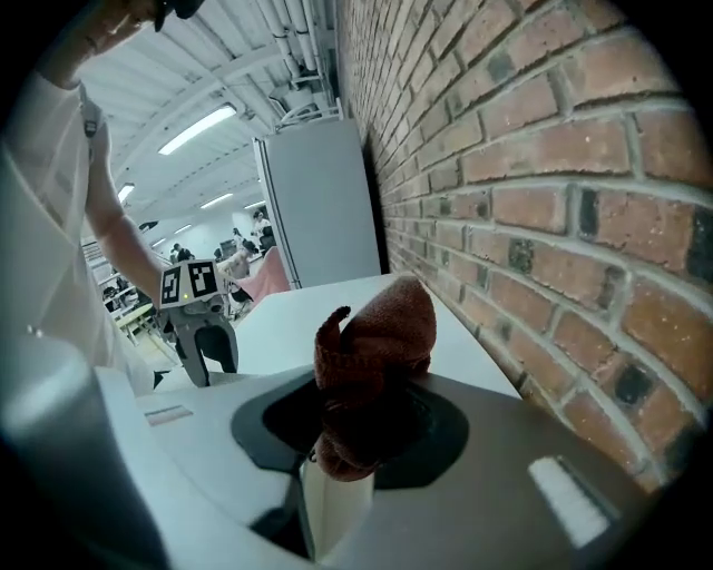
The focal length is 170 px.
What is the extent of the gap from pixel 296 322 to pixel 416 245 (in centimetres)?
44.1

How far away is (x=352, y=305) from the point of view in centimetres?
47.2

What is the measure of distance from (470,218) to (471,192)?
4.5cm

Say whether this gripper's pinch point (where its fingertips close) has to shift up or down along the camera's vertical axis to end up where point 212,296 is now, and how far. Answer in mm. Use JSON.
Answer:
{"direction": "up", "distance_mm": 28}

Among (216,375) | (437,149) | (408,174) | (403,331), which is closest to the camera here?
(403,331)

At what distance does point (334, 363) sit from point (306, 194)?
36.43 inches

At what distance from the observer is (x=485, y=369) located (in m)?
0.204

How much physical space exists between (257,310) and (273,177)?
0.695m

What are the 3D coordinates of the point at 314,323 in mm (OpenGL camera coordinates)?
(-103, -110, -425)

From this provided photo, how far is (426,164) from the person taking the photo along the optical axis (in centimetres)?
33.0

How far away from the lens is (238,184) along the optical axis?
361.0cm

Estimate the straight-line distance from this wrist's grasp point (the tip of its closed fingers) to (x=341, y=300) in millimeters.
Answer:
412

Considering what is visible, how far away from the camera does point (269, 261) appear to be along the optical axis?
1439 millimetres

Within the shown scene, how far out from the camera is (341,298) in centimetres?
52.6

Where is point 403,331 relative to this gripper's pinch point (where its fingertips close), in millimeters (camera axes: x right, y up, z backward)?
(34, 26, 20)

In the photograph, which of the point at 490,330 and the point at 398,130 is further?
the point at 398,130

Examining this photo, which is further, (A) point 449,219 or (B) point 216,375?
(A) point 449,219

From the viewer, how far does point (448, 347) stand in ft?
0.872

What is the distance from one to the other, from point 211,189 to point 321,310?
18.517 feet

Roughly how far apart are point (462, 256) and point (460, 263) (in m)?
0.017

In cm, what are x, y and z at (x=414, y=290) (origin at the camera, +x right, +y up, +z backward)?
(3.6, -0.5, -9.5)

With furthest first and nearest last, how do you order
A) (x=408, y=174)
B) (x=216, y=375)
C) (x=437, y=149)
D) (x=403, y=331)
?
(x=408, y=174), (x=437, y=149), (x=216, y=375), (x=403, y=331)

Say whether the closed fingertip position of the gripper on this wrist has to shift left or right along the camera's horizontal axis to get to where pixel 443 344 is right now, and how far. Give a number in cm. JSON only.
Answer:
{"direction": "right", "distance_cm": 17.2}

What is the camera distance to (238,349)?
0.362 metres

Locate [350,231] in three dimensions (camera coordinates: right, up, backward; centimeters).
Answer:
(-2.2, 27.8, -90.1)

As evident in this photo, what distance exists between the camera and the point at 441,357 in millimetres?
251

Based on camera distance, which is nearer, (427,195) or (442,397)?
(442,397)
